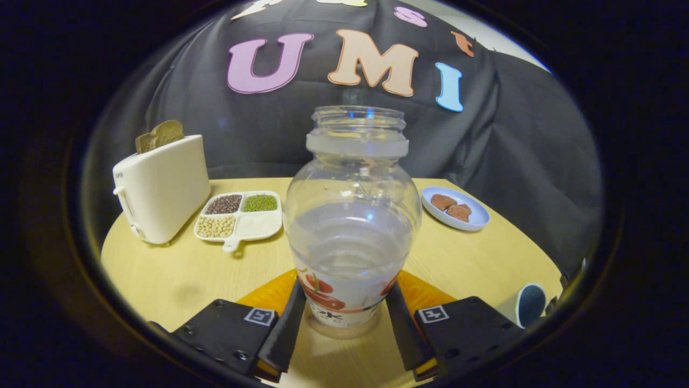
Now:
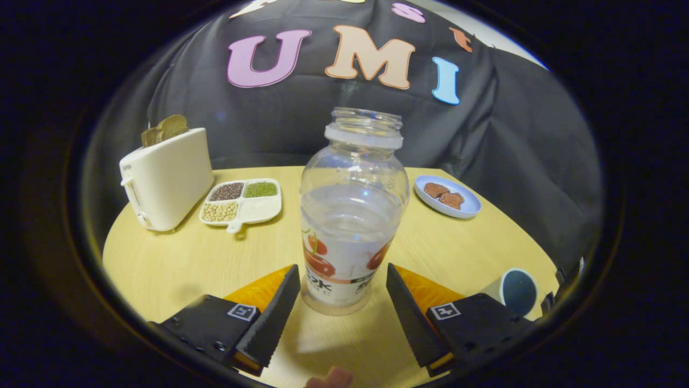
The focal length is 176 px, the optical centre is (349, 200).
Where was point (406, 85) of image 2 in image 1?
[409, 92]
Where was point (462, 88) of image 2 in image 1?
[465, 95]
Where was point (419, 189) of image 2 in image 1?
[426, 201]
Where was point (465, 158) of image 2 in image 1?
[469, 166]
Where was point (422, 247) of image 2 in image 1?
[431, 264]
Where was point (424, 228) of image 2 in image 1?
[433, 243]
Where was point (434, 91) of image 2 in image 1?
[437, 99]
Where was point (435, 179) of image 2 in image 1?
[441, 190]
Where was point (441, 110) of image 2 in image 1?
[444, 118]
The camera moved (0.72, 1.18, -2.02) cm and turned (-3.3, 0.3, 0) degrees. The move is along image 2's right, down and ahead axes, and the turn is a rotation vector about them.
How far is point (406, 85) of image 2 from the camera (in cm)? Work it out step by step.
In image 1: (409, 92)
Lens distortion: too large to triangulate
Depth by eye ≈ 52.5 cm
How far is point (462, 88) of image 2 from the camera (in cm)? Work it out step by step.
In image 1: (465, 95)
Lens distortion: too large to triangulate
Depth by eye ≈ 56.9 cm
